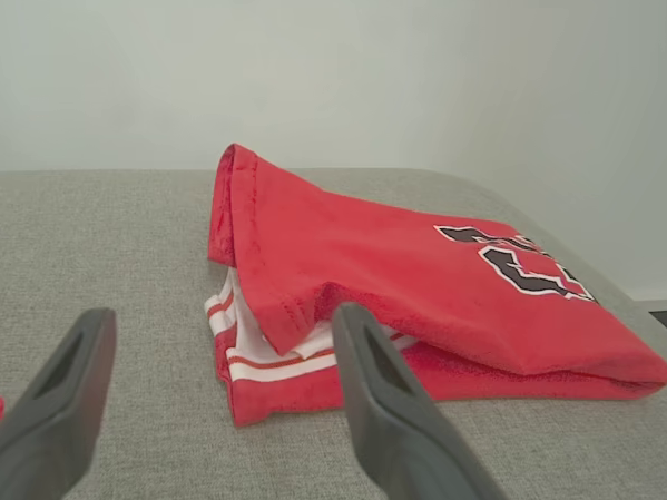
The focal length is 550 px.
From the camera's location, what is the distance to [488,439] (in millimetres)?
230

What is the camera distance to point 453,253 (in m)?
0.307

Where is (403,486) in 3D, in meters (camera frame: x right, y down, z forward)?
(0.010, 0.033, 0.075)

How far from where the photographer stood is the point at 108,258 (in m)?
0.293

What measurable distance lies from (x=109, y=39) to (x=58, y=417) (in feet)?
1.767

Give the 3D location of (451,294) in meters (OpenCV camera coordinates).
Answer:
(0.054, 0.021, 0.264)

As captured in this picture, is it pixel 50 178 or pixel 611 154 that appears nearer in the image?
pixel 50 178

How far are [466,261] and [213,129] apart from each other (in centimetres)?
38.2

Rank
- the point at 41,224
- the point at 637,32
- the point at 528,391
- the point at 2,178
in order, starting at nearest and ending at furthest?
1. the point at 528,391
2. the point at 41,224
3. the point at 2,178
4. the point at 637,32

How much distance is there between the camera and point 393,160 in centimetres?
67.8

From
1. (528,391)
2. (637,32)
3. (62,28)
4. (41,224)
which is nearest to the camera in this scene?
(528,391)

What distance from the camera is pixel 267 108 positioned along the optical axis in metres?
0.604

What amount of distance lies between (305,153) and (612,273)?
1.709 ft

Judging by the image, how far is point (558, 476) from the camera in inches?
8.73

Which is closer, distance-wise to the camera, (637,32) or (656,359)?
(656,359)

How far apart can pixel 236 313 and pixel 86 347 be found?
15.9 cm

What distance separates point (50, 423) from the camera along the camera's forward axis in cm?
7.3

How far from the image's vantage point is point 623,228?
0.835 m

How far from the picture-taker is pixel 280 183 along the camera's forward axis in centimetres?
32.7

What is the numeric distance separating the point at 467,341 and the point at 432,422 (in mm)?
167

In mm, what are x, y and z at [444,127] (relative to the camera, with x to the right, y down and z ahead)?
(126, -142, 679)

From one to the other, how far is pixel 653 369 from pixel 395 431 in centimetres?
23.0
